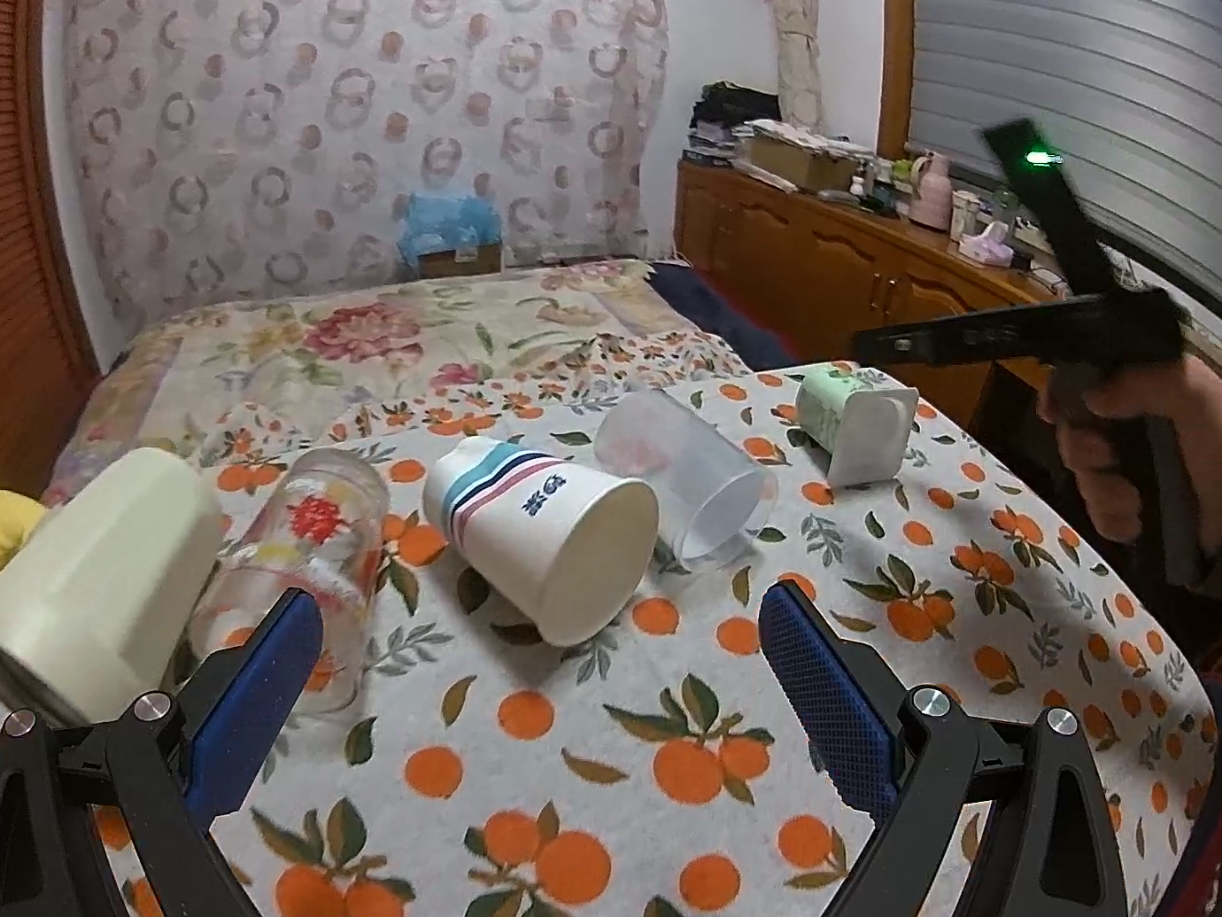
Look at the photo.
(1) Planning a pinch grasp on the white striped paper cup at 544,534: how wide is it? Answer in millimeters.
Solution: 61
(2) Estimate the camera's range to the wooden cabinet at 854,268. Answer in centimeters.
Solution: 135.6
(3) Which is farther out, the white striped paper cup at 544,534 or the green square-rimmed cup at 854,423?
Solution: green square-rimmed cup
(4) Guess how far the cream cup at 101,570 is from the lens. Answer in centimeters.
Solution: 14.8
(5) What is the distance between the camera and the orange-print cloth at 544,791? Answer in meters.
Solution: 0.162
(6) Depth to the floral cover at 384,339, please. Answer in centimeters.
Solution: 110.2
